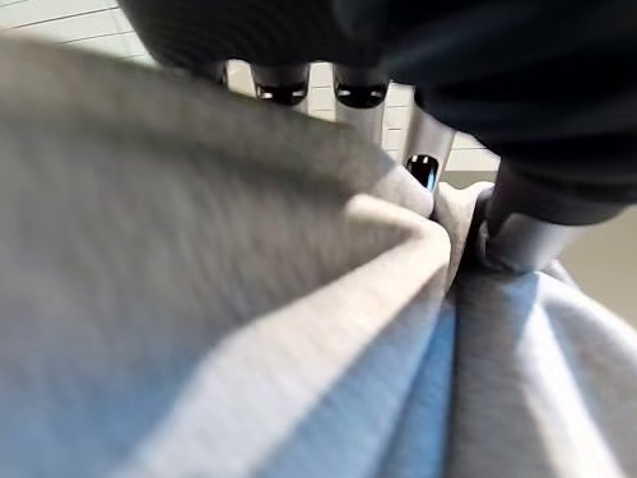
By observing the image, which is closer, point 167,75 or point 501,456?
point 501,456

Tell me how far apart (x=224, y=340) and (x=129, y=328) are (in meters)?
0.019

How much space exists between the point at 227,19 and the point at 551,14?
0.169 ft

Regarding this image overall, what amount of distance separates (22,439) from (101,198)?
0.044 meters

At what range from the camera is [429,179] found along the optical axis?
0.456ft

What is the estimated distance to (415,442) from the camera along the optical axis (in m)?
0.066

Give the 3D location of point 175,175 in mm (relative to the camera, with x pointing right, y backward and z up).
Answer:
(-30, -89, 13)

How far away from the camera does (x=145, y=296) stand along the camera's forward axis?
8.0 cm

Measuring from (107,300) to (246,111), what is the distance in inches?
2.03

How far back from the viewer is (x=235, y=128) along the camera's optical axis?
0.095 meters

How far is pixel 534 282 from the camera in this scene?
0.309ft

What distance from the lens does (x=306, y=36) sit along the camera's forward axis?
2.88 inches

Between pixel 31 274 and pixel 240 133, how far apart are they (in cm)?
5.0

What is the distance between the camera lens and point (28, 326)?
71mm

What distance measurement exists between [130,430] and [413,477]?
56 mm

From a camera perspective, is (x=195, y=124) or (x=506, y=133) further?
(x=195, y=124)

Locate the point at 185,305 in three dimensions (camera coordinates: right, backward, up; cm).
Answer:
(-2.6, -8.1, -1.3)

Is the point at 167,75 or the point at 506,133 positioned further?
the point at 167,75

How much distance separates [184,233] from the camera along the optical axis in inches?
3.38

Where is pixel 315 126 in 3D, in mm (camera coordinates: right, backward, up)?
(-1, -100, 27)

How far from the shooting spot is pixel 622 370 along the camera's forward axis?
2.67 inches
